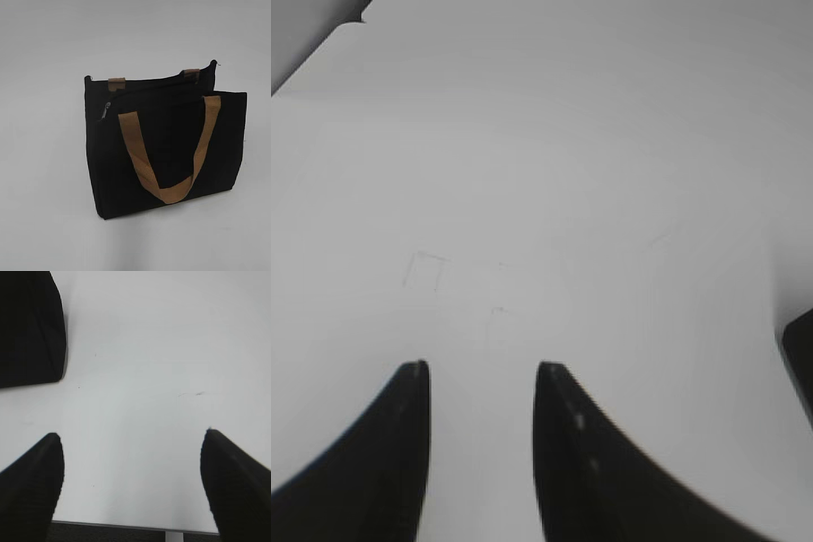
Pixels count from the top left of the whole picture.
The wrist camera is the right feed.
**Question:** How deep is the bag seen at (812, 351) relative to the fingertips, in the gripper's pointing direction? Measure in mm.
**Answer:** 226mm

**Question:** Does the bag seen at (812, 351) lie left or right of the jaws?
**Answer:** right

